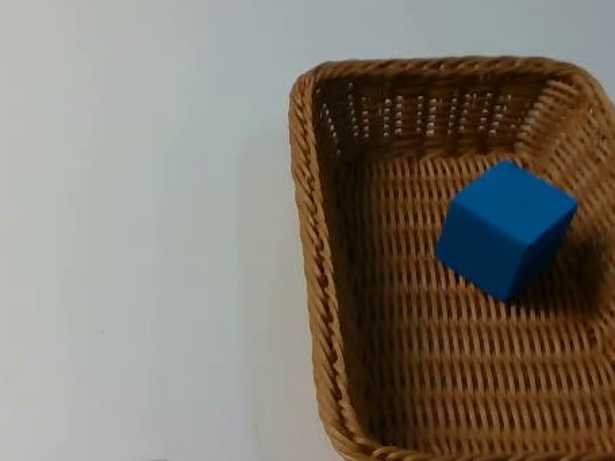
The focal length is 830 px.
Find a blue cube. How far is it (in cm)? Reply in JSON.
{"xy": [510, 218], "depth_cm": 45.8}
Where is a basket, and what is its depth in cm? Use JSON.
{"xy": [453, 391], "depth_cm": 45.3}
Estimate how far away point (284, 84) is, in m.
0.648
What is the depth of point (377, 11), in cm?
71.0
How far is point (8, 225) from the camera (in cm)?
55.6
